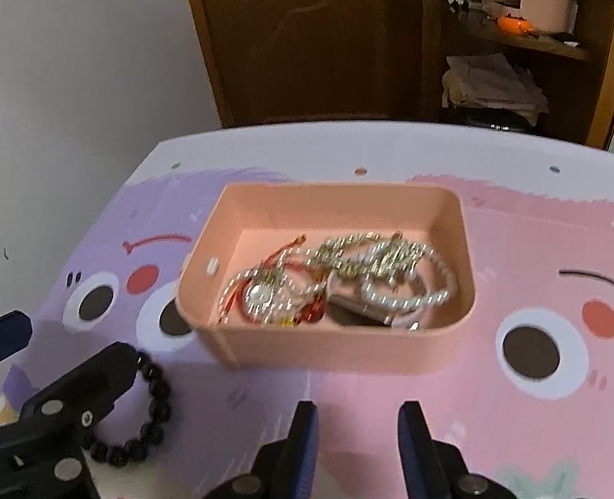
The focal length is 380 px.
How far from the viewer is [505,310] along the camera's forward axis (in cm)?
22.7

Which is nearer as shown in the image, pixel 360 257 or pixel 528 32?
pixel 360 257

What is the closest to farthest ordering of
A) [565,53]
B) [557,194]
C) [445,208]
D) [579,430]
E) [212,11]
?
[579,430]
[445,208]
[557,194]
[565,53]
[212,11]

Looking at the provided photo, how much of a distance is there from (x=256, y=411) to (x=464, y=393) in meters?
0.123

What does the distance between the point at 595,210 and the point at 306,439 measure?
0.354m

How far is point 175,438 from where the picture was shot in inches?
7.90

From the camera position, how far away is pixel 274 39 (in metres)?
1.318

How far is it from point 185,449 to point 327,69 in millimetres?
1452

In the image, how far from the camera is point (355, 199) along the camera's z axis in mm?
280

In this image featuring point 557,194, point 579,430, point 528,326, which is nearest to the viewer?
point 579,430

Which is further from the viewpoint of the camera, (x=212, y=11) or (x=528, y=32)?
(x=212, y=11)

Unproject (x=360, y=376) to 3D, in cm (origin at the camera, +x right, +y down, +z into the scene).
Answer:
(3.1, 7.5, 21.2)

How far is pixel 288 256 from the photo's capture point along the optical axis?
0.286m

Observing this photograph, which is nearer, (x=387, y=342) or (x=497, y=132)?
(x=387, y=342)

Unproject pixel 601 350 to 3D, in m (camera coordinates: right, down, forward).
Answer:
(0.197, 0.060, 0.190)

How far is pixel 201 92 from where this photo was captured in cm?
141.6

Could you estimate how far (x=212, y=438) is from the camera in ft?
0.647

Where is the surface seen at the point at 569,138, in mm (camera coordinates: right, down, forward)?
(650, -318, 769)

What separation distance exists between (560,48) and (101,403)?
3.101 ft

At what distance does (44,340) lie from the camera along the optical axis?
0.279 m

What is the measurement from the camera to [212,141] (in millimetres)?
470

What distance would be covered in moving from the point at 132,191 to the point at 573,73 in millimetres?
980

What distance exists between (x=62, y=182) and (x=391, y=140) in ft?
2.720
